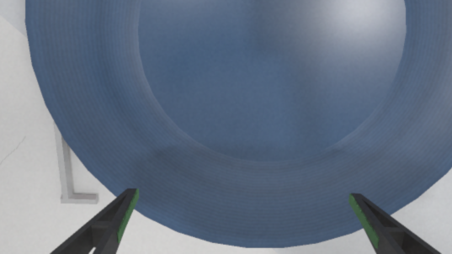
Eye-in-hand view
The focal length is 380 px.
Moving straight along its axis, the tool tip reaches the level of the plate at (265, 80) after 7.5 cm.
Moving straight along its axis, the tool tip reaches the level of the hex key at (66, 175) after 7.9 cm.
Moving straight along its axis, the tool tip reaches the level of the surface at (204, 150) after 7.7 cm.
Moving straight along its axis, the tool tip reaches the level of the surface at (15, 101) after 8.2 cm.
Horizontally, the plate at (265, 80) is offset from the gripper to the right.
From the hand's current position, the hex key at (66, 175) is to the left.
